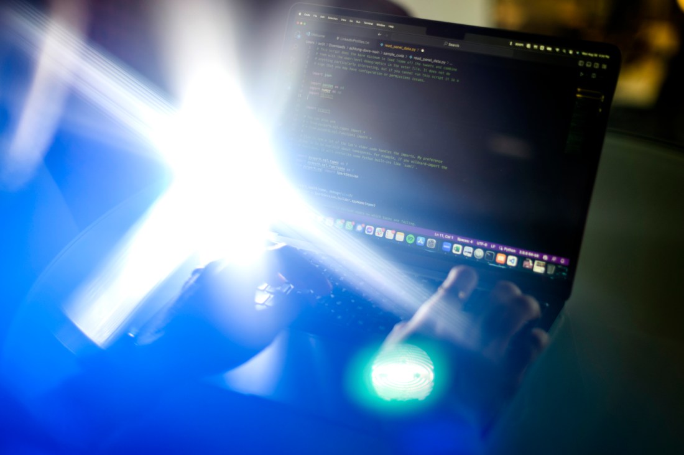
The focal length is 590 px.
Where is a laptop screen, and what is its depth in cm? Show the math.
Pixel: (445, 135)
Edges: (284, 86), (593, 182)
Size in pixels = √((593 - 284)² + (182 - 86)²) = 324 px
Real size ≈ 30.0 cm
Distance = focal length · real size / size in pixels = 590 · 30.0 / 324 = 54.6 cm
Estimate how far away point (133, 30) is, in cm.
62.8
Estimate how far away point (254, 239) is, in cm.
58.5
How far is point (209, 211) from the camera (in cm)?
61.6
